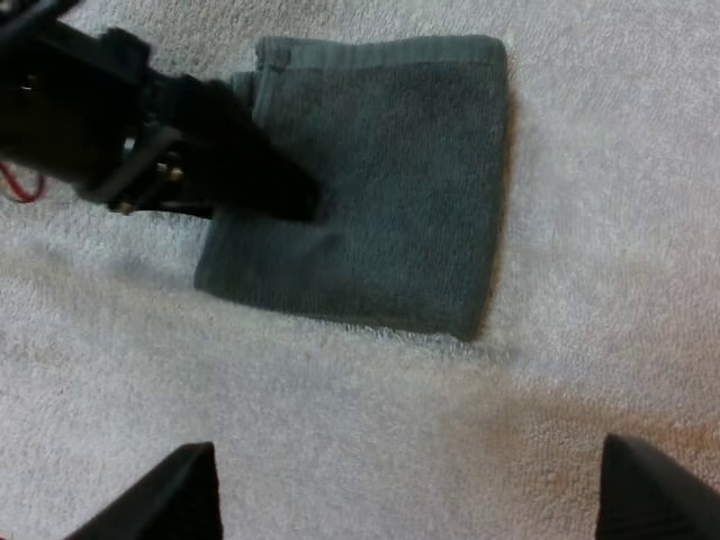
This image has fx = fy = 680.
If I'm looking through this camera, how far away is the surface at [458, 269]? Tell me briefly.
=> Close to 338 mm.
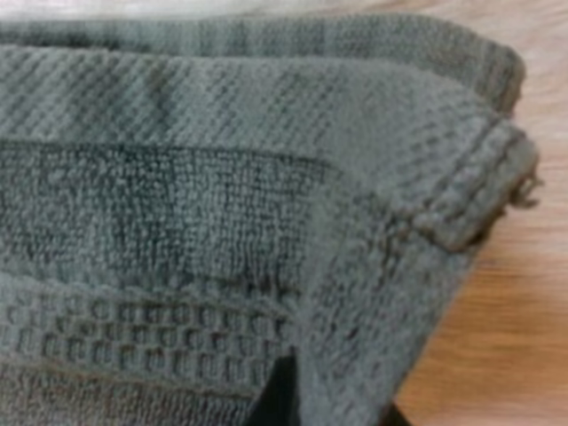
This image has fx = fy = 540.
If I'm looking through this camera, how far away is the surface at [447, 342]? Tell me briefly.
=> Close to 154 mm.
